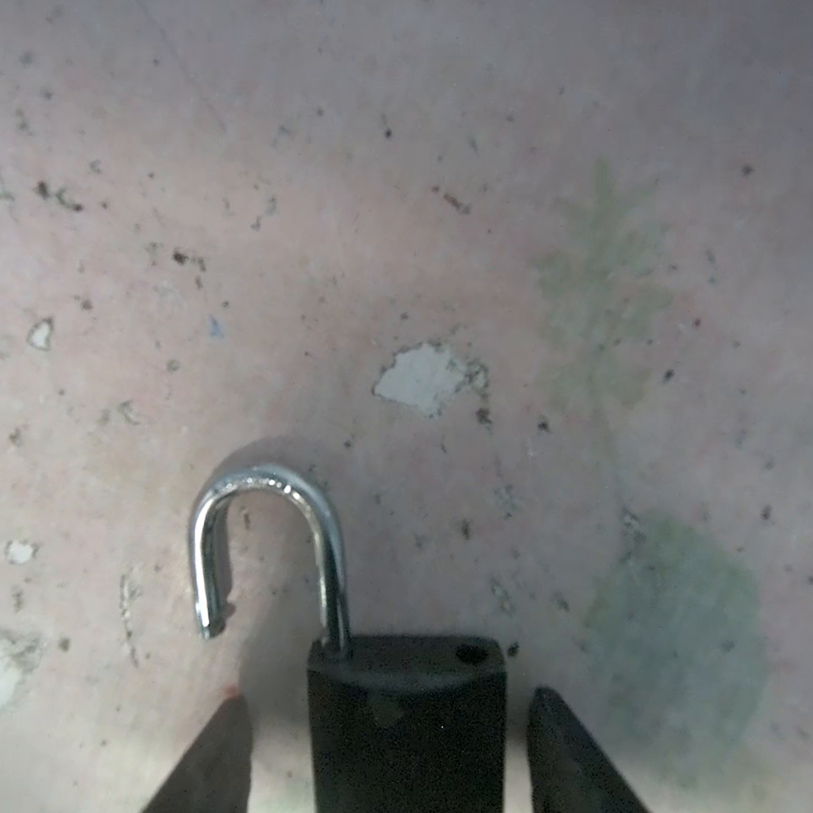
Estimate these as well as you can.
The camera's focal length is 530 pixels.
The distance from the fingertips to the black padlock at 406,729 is 0.5 in.
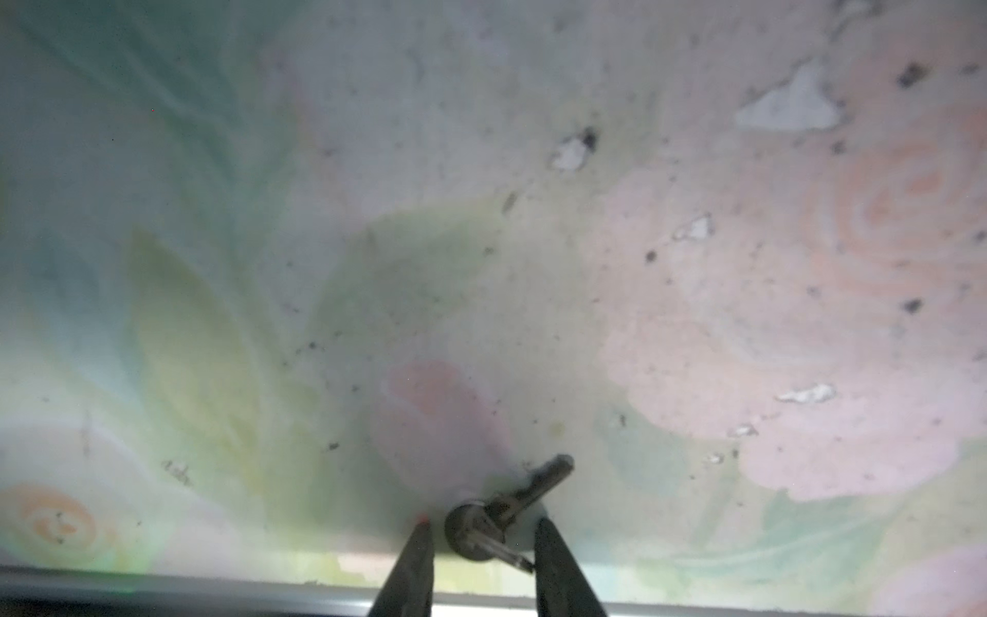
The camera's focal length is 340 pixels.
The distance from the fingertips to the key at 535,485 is 0.9 in.
